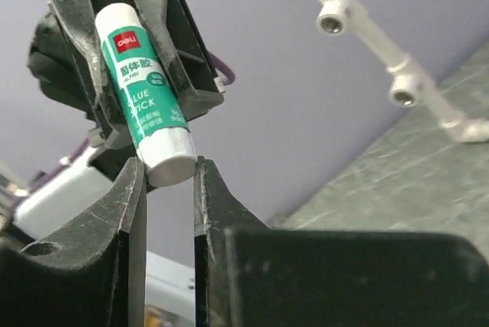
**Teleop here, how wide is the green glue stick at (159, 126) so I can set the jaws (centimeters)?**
1.8 cm

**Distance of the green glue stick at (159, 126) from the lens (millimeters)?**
140 mm

